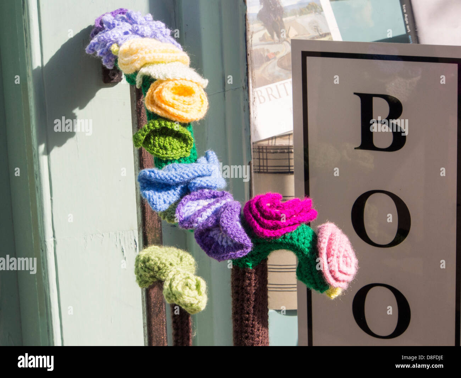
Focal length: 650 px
Operator: What is the depth value of the spot at pixel (236, 39) (mm)?
Robot: 759 mm.
Operator: I need to know if the purple crocheted bloom at (126, 32) is closer than 1000 mm to the camera. (yes/no)
Robot: Yes.
Operator: How far away from the viewer does the crocheted flower garland at (201, 174) sit (mm)?
Robot: 584 mm.
Operator: How much extra depth does the spot at pixel (111, 280) have over the pink crocheted rose at (277, 214) (mm)?
Robot: 201 mm.
